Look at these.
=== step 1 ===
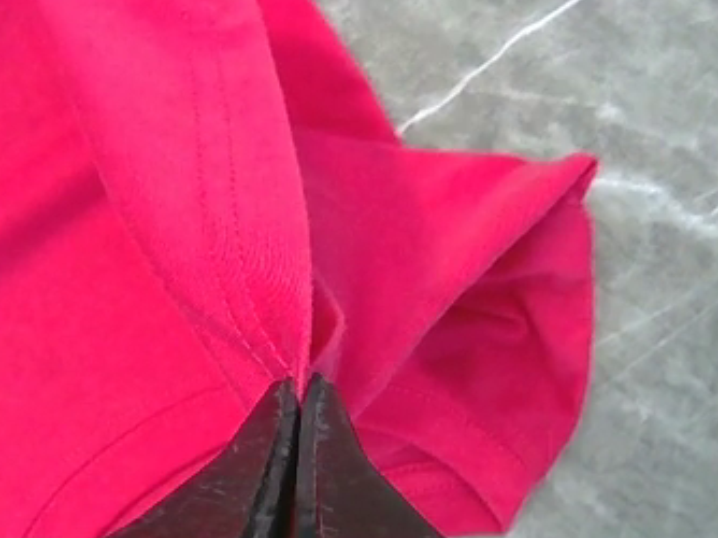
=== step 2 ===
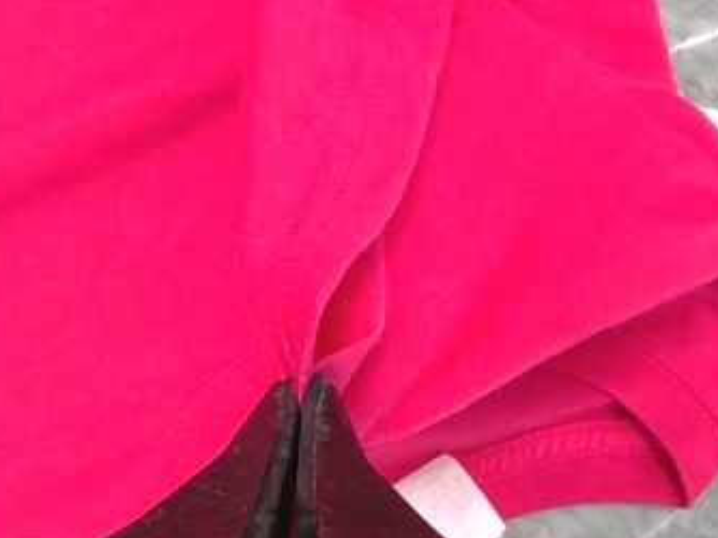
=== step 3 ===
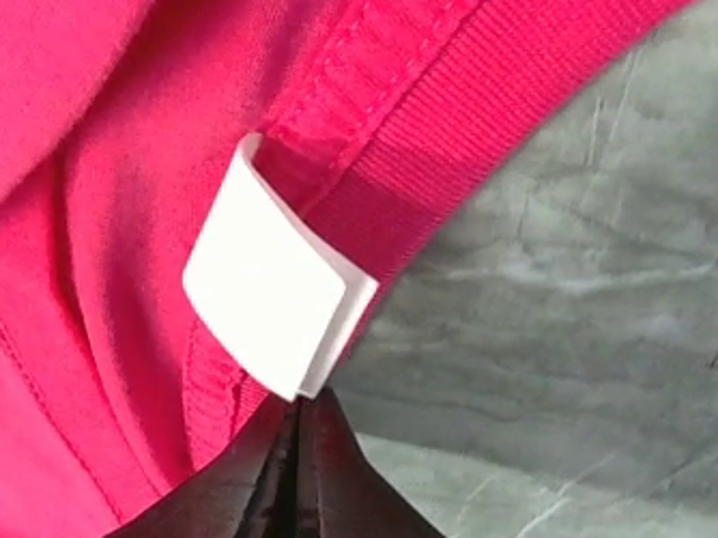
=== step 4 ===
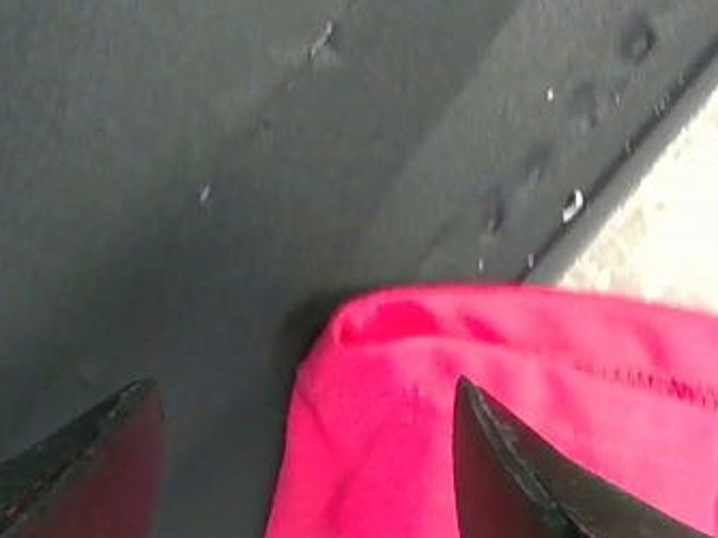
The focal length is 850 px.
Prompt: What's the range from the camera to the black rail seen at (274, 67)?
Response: 15.2 cm

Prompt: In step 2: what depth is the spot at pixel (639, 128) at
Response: 22.1 cm

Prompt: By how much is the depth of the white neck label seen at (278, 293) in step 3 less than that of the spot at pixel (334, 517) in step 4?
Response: 5.1 cm

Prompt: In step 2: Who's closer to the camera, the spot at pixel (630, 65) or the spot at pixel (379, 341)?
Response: the spot at pixel (379, 341)

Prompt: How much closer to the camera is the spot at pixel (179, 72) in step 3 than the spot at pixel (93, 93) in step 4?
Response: 3.2 cm

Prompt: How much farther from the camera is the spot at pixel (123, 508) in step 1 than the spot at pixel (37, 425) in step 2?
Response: 4.7 cm

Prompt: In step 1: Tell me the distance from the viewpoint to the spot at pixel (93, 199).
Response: 28.1 cm

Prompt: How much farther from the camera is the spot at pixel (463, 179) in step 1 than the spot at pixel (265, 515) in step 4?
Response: 11.0 cm

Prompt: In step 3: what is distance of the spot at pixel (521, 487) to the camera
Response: 14.4 cm

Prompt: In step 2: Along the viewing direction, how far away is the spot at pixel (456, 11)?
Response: 22.7 cm

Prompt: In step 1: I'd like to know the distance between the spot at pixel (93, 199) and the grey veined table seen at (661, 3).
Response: 22.4 cm

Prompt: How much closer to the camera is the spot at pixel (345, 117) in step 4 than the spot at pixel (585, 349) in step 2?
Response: 10.2 cm

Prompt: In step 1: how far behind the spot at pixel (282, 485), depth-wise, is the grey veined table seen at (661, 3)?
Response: 23.0 cm

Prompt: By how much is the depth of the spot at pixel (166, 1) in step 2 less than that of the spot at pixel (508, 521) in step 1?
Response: 5.6 cm

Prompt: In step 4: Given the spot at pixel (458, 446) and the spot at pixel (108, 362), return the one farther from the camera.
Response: the spot at pixel (108, 362)

